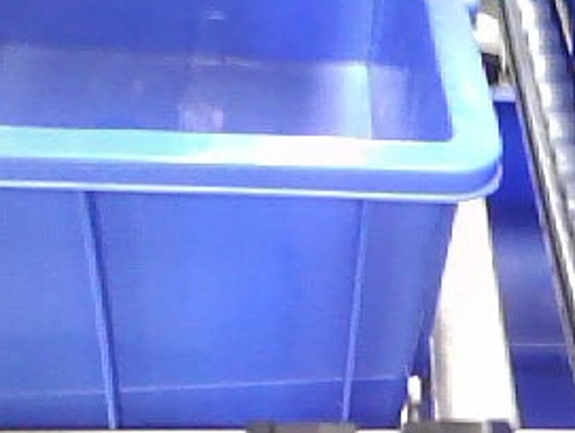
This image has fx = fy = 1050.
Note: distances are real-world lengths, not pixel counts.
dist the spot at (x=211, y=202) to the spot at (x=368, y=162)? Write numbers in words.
six centimetres
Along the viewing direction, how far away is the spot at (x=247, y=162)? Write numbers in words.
thirty-six centimetres
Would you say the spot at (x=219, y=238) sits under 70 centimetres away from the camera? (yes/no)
yes
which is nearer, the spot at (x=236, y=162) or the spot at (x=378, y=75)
the spot at (x=236, y=162)
